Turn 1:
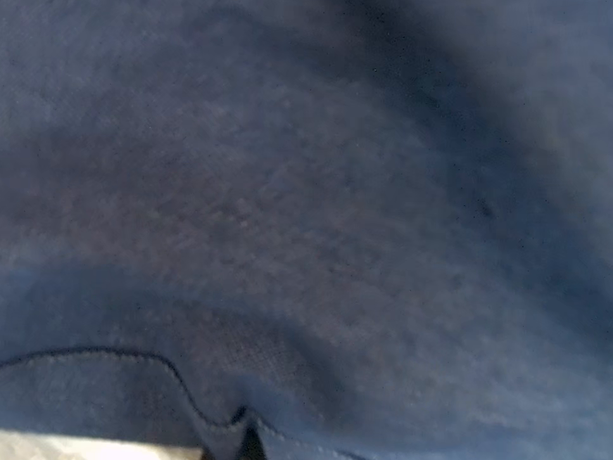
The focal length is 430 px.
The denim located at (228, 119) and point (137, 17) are 0.9 inches apart.
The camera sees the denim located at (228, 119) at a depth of 2.9 inches.
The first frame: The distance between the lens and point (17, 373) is 3.3 inches.
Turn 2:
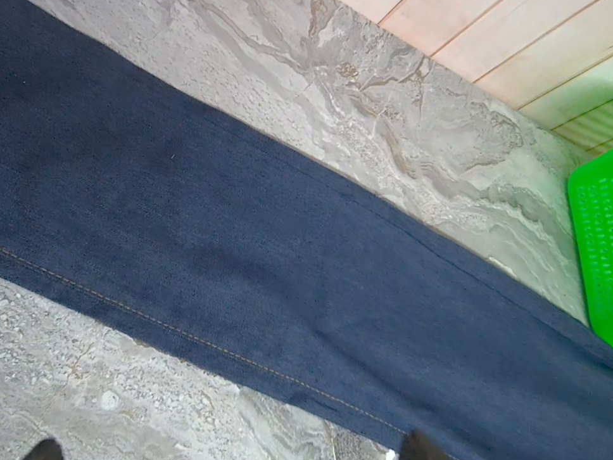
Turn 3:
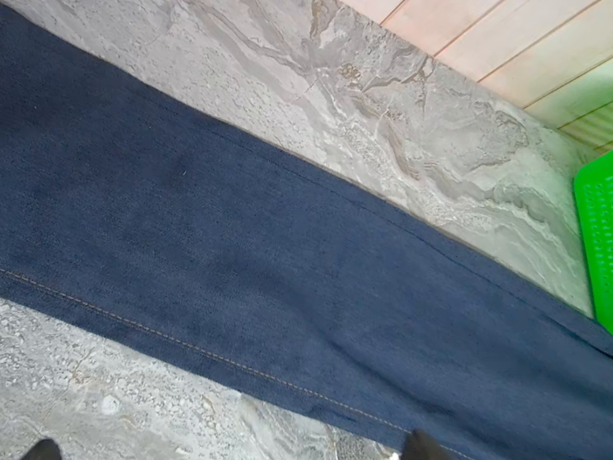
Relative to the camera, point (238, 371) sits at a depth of 11.4 inches.
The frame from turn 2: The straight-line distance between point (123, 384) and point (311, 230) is 7.0 inches.
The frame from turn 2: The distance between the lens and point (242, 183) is 12.8 inches.
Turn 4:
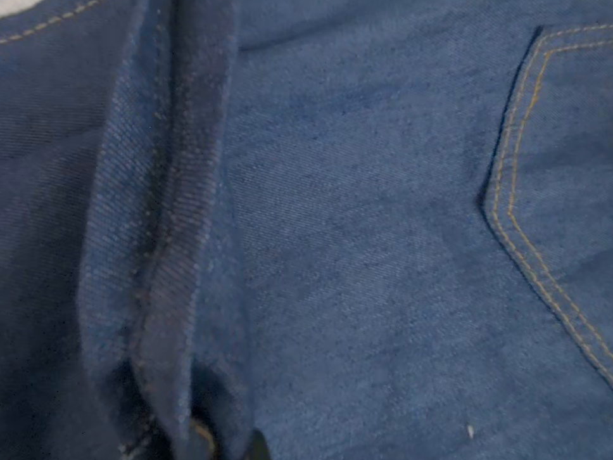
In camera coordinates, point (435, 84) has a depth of 6.8 inches.
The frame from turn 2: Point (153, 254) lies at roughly 10.8 inches from the camera.
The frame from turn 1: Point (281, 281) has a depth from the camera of 3.4 inches.
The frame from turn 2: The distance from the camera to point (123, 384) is 9.8 inches.
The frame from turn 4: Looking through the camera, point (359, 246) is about 6.3 inches away.
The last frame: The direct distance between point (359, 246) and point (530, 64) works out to 3.9 inches.
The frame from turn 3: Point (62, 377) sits 9.2 inches from the camera.
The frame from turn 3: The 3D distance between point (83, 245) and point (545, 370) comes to 16.7 inches.
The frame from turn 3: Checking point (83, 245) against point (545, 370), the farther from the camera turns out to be point (545, 370).
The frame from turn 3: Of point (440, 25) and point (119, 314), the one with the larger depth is point (440, 25).
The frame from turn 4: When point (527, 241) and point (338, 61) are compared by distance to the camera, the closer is point (338, 61).
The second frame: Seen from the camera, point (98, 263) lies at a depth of 10.0 inches.
